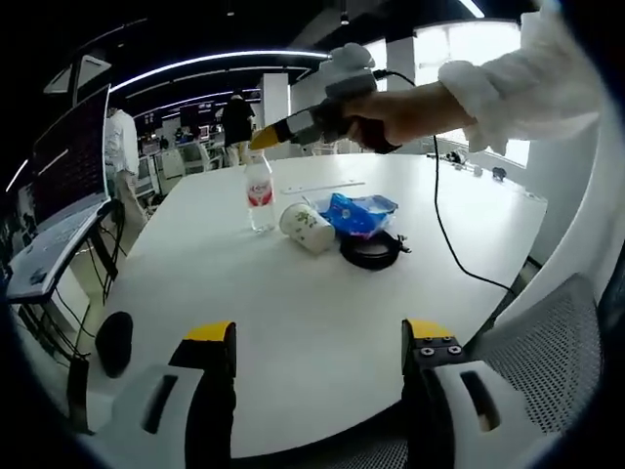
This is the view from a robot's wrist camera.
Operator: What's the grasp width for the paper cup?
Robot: 61 mm
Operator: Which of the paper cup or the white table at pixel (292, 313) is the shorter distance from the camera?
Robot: That would be the white table.
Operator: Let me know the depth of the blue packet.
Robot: 391 mm from the camera.
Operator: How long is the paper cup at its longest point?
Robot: Probably 105 mm.
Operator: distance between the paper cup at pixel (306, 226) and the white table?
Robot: The distance is about 145 mm.
